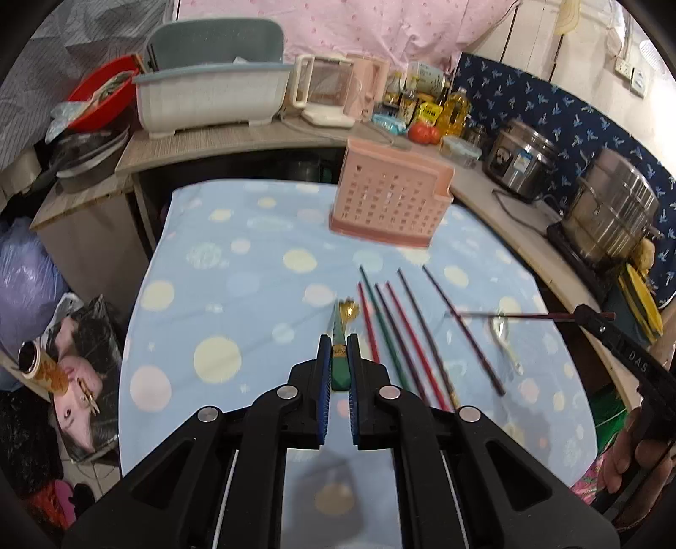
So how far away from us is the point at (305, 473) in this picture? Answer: Roughly 0.181 metres.
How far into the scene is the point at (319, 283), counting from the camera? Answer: Roughly 0.343 metres.
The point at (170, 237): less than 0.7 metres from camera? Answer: Yes.
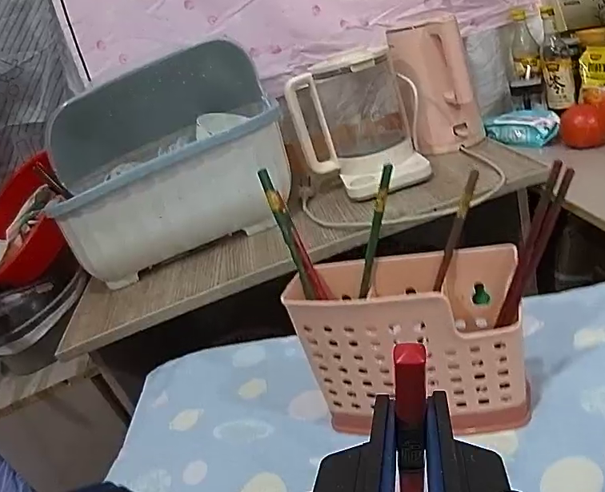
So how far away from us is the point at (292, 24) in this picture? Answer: Roughly 0.917 metres.
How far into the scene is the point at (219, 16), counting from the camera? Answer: Roughly 0.891 metres.
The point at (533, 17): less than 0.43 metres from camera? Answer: No.
